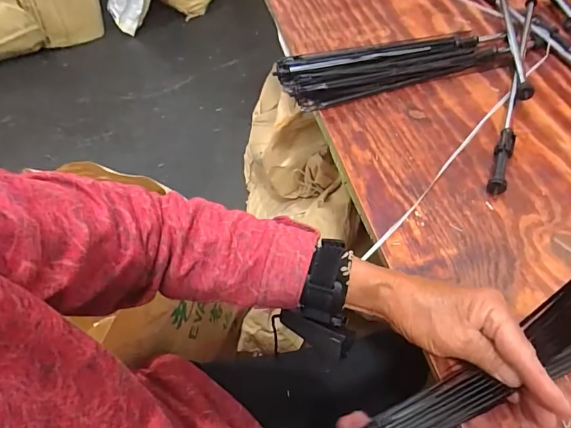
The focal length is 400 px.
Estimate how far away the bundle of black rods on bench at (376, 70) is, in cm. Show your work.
Opposite edges: (281, 85), (508, 53)
Physical span ≈ 31.6 cm
Span in pixels = sqrt((508 - 281)^2 + (85 - 53)^2) = 229 px
Distance from the camera = focal length * physical span / span in pixels = 400 * 31.6 / 229 = 55.2 cm
